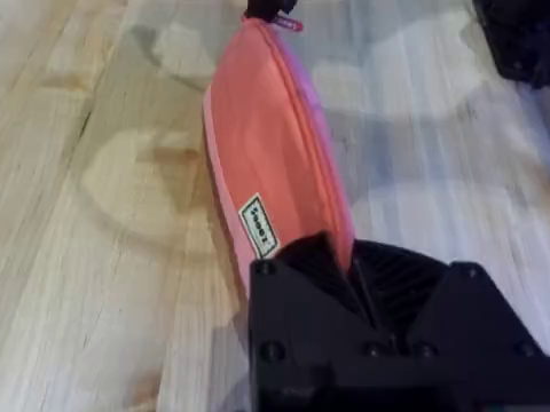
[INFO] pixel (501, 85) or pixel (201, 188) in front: pixel (201, 188)
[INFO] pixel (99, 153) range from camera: 0.31m
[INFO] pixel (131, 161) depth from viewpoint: 0.31m
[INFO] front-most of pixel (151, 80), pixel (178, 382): pixel (178, 382)
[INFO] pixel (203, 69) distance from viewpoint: 0.37m
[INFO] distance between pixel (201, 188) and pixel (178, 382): 0.14m
